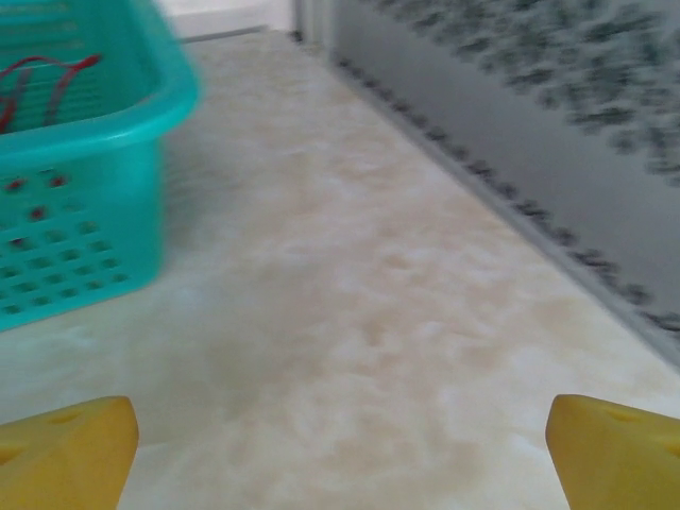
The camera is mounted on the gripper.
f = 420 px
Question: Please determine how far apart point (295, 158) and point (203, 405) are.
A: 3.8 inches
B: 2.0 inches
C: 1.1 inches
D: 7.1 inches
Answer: D: 7.1 inches

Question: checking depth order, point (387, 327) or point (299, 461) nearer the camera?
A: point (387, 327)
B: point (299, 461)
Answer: B: point (299, 461)

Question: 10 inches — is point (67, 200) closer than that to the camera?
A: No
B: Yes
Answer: B: Yes

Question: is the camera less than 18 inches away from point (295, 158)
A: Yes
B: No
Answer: A: Yes

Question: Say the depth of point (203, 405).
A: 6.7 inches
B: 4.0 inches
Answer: A: 6.7 inches

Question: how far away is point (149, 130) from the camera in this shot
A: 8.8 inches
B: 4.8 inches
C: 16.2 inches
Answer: B: 4.8 inches

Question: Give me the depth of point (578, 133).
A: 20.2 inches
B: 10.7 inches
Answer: B: 10.7 inches

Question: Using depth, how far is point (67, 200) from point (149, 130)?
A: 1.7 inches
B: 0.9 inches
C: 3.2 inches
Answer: A: 1.7 inches

